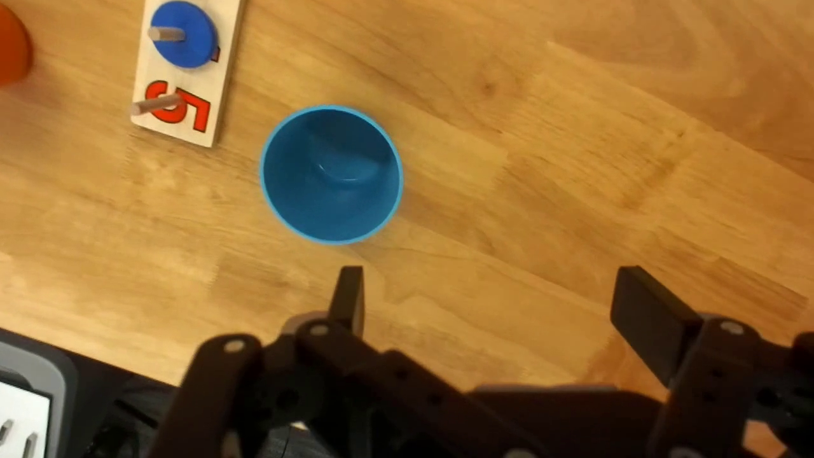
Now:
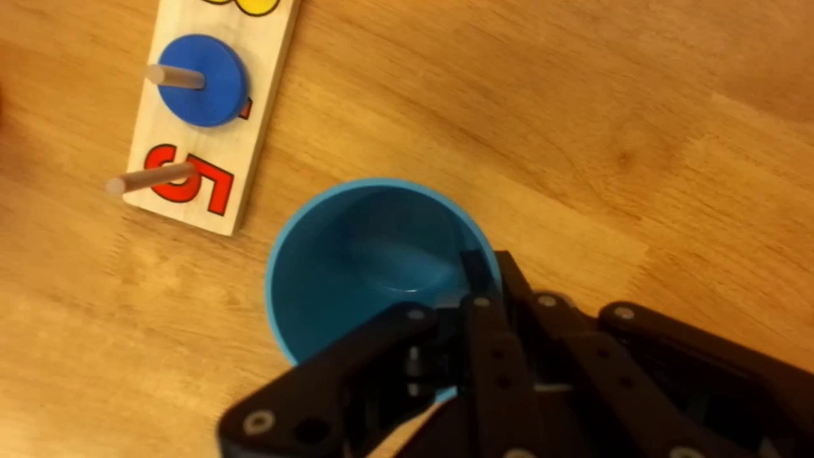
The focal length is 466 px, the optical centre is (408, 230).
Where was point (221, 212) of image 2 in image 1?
[203, 130]
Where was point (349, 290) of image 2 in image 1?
[295, 183]
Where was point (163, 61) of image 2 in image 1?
[155, 21]
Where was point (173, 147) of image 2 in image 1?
[165, 83]
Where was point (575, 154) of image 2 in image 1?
[453, 85]
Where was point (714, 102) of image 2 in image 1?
[548, 47]
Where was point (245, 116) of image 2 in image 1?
[216, 59]
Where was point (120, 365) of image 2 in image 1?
[136, 245]
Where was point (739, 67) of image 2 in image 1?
[563, 21]
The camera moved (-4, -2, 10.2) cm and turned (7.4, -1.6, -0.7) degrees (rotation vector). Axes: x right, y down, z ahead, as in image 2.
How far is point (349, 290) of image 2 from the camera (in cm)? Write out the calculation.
Same point in image 1: (295, 183)
Lens distortion: small
Corrected for the turn = (295, 183) rotated by (-7.4, 1.6, 0.7) degrees = (309, 242)
Shift in y = 242 - 290 = -48 px
Pixels from centre = 242 - 230 = 12 px
Depth = (focal length · move down - pixels from centre · move ahead) / shift = (466 · (-2) - 12 · 10.2) / (-48) = (-932 - 122.4) / (-48) = -1054.4 / (-48) = 22.0 cm
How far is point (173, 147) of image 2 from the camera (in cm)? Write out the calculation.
Same point in image 1: (165, 83)
Lens distortion: small
Corrected for the turn = (165, 83) rotated by (-7.4, 1.6, 0.7) degrees = (190, 146)
Shift in x = 190 - 173 = 17 px
Pixels from centre = 190 - 408 = -218 px
Depth = (focal length · move right - pixels from centre · move ahead) / shift = (466 · (-4) - (-218) · 10.2) / 17 = (-1864 - (-2223.6)) / 17 = 359.6 / 17 = 21.2 cm
